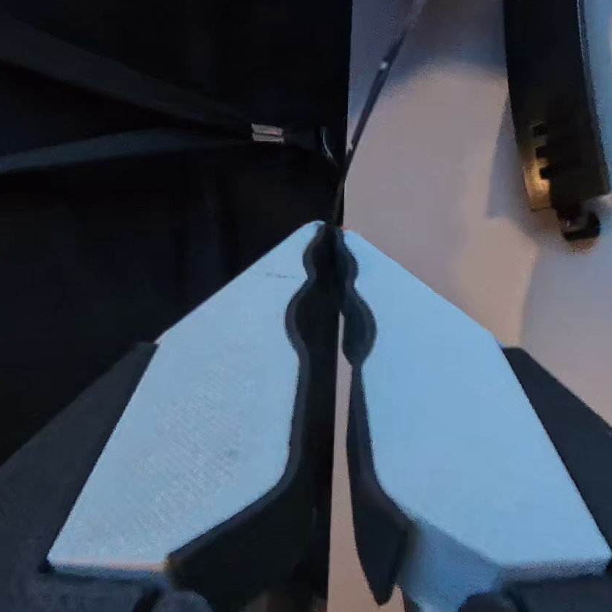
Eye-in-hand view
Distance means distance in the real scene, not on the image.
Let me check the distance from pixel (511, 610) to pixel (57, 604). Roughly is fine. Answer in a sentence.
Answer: In the real scene, pixel (511, 610) and pixel (57, 604) are separated by 0.05 m, point to point.
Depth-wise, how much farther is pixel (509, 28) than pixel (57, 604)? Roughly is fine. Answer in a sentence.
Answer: The front-to-back separation from pixel (57, 604) back to pixel (509, 28) is 0.11 m.
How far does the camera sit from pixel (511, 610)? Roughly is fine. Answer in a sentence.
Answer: Pixel (511, 610) lies at roughly 0.06 m from the camera.
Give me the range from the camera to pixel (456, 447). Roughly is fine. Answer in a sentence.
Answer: The distance from the camera to pixel (456, 447) comes out to 0.08 m.
